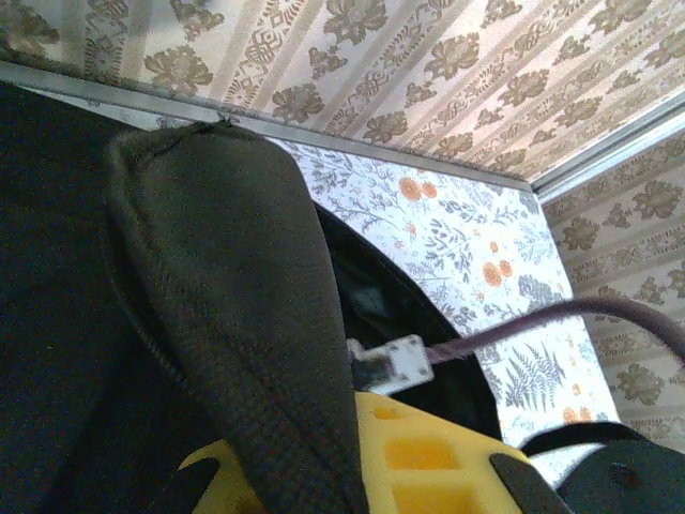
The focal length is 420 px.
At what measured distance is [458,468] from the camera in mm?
62

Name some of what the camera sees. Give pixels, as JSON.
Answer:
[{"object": "bag", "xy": [215, 278]}]

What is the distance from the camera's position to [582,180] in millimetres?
793

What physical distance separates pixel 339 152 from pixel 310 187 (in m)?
0.087

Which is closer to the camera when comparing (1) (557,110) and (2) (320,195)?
(2) (320,195)

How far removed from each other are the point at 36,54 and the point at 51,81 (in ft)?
0.094

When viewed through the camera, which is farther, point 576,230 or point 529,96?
point 576,230

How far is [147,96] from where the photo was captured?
1.465 ft

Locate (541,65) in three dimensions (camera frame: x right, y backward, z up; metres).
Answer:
(0.252, -0.535, 0.248)

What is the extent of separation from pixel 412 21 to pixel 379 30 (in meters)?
0.036

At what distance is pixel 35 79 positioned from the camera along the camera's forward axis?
38.9 cm

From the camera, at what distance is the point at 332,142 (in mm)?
573

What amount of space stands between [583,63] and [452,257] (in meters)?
0.308

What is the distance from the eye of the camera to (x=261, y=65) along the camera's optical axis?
45.6 cm

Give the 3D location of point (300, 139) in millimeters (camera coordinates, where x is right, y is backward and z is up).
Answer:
(-60, -544, 154)

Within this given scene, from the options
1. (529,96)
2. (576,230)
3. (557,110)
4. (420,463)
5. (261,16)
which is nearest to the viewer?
(420,463)

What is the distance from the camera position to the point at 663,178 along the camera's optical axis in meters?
0.687

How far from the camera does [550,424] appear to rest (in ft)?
1.890
